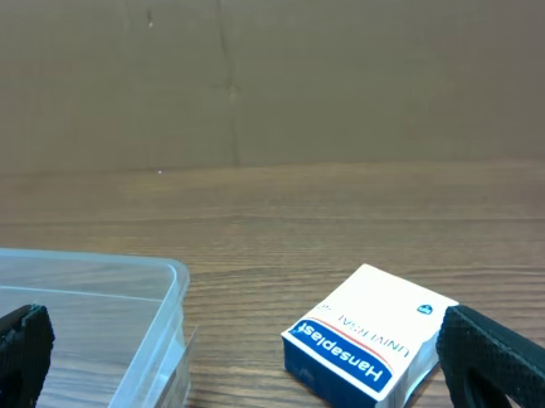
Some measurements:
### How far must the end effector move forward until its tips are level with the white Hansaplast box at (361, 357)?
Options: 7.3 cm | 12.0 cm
12.0 cm

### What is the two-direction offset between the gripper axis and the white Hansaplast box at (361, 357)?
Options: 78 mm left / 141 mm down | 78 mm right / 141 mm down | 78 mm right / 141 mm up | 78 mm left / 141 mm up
78 mm right / 141 mm down

